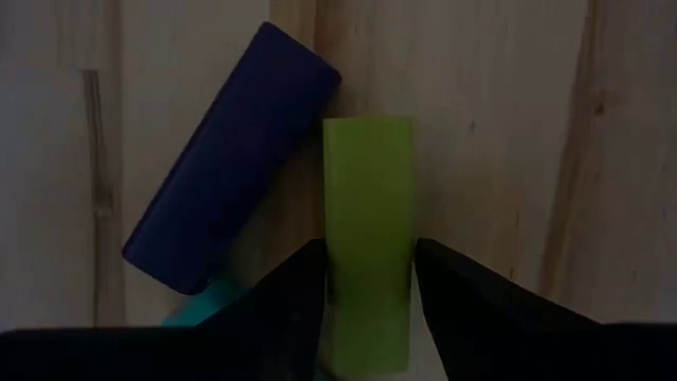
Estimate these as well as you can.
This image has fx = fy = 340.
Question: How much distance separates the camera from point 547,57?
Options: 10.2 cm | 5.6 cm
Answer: 10.2 cm

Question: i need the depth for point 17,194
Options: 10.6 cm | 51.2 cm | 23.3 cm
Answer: 10.6 cm

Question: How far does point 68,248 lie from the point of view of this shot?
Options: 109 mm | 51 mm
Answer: 109 mm

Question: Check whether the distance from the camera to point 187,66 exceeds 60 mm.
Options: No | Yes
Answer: Yes

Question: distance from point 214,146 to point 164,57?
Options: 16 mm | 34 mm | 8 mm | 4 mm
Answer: 34 mm

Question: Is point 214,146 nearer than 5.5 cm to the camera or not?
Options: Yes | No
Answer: No

